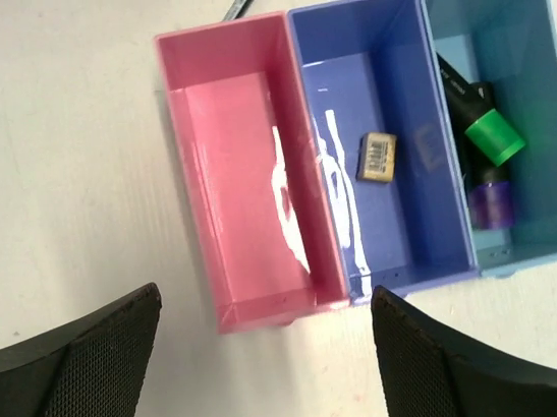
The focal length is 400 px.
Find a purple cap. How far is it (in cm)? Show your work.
Position in the image: (490, 198)
Edges: (487, 183), (494, 229)
Apparent size = √((494 - 487)² + (229 - 183)²) = 47 px
True size ≈ 3.3 cm
Distance from the camera = focal length · true size / apparent size = 400 · 3.3 / 47 = 28.1 cm
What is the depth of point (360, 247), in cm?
29.0
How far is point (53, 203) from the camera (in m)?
0.283
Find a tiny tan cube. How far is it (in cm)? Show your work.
Position in the image: (375, 167)
Edges: (375, 180), (380, 133)
Apparent size = √((380 - 375)² + (180 - 133)²) = 47 px
True size ≈ 3.2 cm
Distance from the camera = focal length · true size / apparent size = 400 · 3.2 / 47 = 27.2 cm
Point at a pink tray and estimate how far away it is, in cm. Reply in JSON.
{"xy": [245, 147], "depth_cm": 28.5}
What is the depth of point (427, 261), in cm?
27.4
